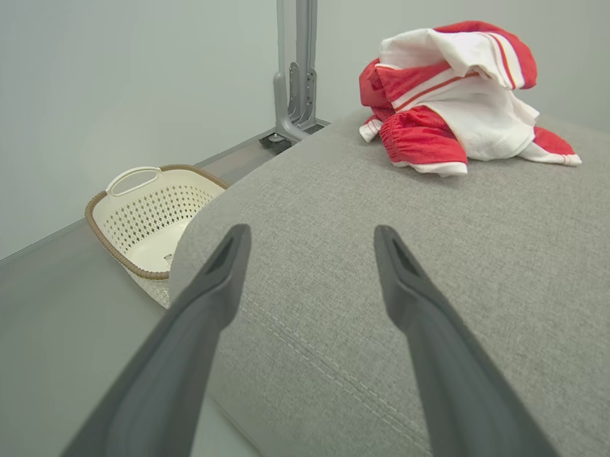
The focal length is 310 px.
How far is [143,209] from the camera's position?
0.594m

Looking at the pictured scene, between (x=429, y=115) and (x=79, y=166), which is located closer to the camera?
(x=429, y=115)

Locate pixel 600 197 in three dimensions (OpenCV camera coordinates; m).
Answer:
(0.248, -0.026, 0.253)

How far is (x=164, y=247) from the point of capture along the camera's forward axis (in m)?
0.600

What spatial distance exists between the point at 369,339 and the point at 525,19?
70.9cm

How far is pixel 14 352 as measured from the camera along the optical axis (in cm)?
41.8

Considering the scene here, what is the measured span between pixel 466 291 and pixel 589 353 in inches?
2.70

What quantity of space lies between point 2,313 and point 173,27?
57.2cm

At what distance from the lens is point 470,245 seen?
0.723 ft

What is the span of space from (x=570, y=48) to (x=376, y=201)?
24.15 inches

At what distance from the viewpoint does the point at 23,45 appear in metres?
0.411

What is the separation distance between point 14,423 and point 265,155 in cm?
71.8

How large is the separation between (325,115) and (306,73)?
0.142m

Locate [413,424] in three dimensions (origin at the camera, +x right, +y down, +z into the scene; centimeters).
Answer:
(5.5, 9.9, 15.6)

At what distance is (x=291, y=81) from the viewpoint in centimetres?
86.0

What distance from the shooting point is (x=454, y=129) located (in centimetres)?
27.3

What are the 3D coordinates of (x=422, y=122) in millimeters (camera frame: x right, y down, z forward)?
(104, -94, 272)

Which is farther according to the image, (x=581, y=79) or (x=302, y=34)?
(x=302, y=34)

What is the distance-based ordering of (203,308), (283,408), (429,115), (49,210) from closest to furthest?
(203,308)
(283,408)
(429,115)
(49,210)

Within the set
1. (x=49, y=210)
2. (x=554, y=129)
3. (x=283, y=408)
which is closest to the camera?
(x=283, y=408)

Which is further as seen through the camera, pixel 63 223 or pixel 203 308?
pixel 63 223

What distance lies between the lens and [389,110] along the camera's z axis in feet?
1.021

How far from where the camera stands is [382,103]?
30.9cm
